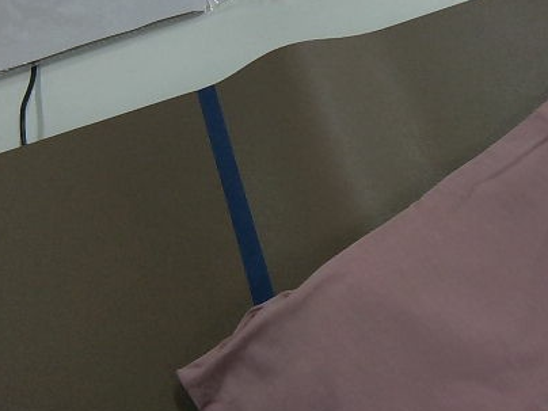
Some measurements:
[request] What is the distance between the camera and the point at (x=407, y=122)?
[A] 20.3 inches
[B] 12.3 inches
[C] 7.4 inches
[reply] [B] 12.3 inches
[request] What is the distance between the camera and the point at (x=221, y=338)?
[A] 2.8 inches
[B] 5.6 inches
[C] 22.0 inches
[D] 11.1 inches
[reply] [D] 11.1 inches
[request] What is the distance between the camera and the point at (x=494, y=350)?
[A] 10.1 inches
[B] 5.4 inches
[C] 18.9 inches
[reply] [A] 10.1 inches
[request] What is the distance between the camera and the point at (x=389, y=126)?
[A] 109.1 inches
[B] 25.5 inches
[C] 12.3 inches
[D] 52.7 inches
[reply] [C] 12.3 inches
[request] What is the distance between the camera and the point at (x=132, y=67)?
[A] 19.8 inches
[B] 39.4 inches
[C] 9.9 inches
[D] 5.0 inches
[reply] [A] 19.8 inches
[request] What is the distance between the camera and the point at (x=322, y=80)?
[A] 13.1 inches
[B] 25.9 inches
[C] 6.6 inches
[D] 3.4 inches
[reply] [A] 13.1 inches
